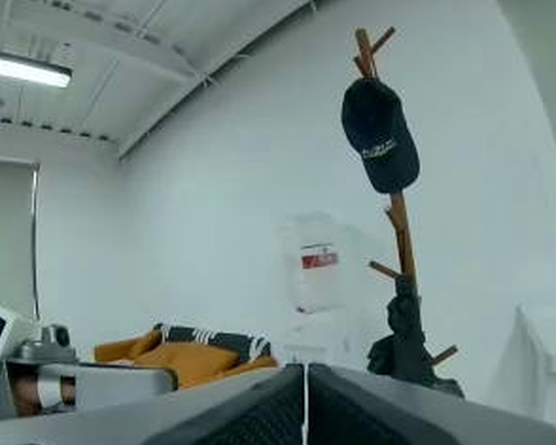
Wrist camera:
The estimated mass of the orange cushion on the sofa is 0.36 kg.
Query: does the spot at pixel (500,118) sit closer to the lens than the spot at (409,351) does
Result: No.
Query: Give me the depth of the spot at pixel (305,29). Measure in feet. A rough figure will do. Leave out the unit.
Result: 6
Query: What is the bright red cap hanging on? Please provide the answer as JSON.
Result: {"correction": "The cap is not bright red; it is dark, nearly black.", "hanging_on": "a coat rack with peg-like branches"}
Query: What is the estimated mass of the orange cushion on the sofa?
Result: The estimated mass of the orange cushion is 0.36 kg.
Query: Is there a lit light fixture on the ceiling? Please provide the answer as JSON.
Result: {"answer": "yes"}
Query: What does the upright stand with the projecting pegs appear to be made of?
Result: The stand appears to be made of wood.
